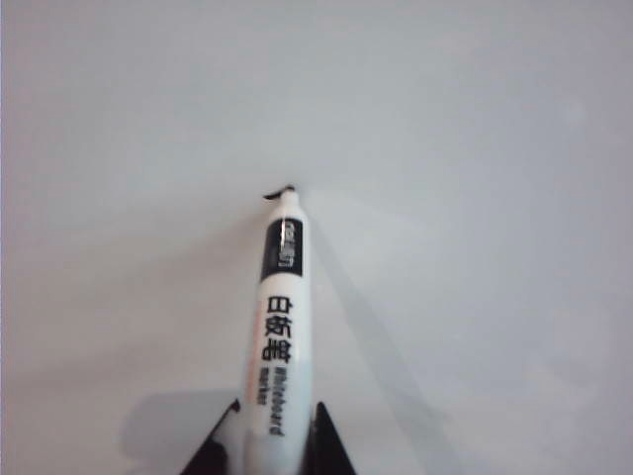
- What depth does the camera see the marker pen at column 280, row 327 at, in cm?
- Maybe 11.9 cm.
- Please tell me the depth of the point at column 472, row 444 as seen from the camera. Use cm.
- Close to 16.8 cm.
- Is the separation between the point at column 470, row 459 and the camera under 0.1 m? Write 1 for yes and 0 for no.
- 0
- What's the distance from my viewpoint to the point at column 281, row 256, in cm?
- The camera is 14.4 cm from the point at column 281, row 256.
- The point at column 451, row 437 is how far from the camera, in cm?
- Estimated at 16.9 cm.
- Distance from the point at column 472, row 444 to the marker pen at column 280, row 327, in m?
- Estimated: 0.099 m.
